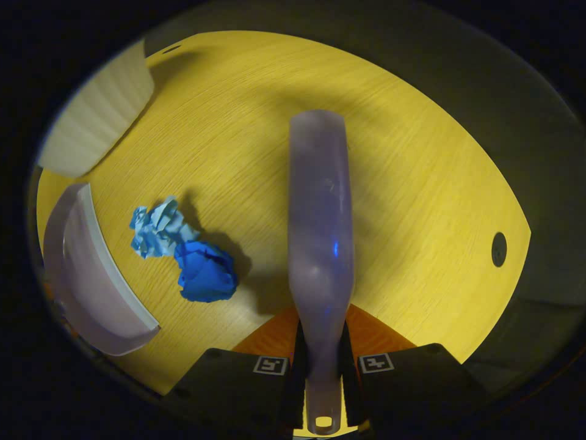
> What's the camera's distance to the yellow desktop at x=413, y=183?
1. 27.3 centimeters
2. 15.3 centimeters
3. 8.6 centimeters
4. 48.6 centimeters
2
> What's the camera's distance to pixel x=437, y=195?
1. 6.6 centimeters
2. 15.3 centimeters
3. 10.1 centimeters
2
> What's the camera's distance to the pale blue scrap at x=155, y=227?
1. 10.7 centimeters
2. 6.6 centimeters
1
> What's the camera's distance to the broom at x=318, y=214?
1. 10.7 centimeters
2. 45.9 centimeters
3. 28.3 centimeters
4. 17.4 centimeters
1
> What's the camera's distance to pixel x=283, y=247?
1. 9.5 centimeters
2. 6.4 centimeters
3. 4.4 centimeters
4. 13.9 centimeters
4
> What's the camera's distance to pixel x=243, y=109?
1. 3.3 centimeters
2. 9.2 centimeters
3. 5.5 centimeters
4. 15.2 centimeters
4
